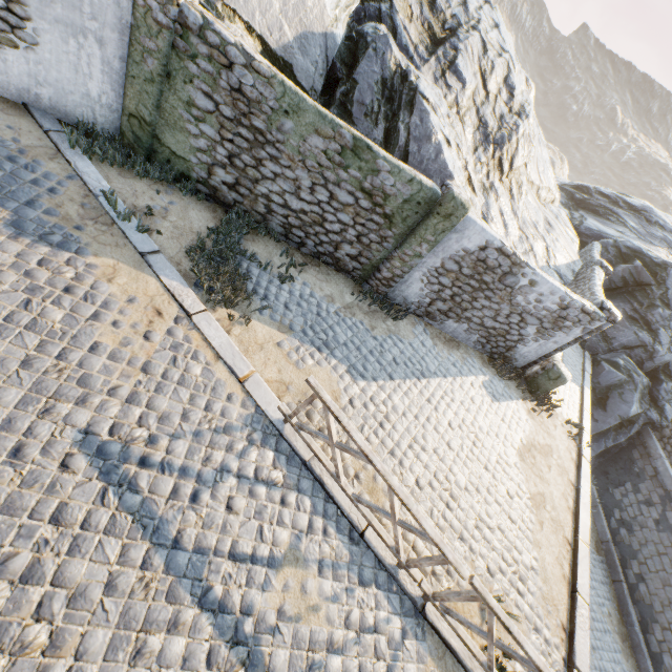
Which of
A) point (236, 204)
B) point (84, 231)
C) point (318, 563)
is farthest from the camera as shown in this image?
point (236, 204)

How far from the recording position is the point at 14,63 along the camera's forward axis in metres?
5.91

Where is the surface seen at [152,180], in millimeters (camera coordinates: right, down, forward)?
(-3907, -3325, 7164)

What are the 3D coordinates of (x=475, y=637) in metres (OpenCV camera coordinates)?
(2.24, 4.87, 5.42)

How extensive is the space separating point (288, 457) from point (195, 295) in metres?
3.28

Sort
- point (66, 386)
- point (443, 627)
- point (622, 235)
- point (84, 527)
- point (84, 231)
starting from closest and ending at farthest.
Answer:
point (84, 527), point (66, 386), point (443, 627), point (84, 231), point (622, 235)

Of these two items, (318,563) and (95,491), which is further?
(318,563)

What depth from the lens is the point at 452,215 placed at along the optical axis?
7379 millimetres

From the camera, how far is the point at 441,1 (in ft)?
41.4

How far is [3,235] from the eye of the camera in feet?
16.1

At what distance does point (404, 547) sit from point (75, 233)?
755 cm

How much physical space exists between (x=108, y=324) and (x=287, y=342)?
2956mm

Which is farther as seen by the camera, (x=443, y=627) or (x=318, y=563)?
(x=443, y=627)

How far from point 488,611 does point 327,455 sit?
9.97ft

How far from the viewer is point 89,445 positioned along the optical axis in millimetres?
4113

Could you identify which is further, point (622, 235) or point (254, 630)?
point (622, 235)

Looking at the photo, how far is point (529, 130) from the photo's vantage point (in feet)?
47.4

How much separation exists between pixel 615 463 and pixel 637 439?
1.53 meters

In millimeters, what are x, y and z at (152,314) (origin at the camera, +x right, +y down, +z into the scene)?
(-2995, -352, 5492)

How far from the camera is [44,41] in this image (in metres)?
5.73

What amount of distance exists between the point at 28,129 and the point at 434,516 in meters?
10.4

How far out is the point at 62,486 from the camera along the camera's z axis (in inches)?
149

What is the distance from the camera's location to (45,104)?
6.46 metres
